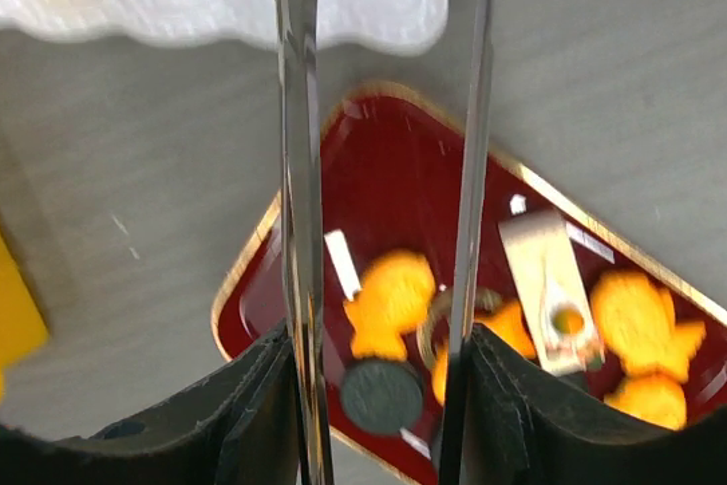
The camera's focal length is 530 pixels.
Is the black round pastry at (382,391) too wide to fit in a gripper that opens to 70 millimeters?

Nope.

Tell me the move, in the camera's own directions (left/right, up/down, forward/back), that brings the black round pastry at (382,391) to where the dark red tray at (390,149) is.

4 millimeters right; 121 millimeters up; 23 millimeters back.

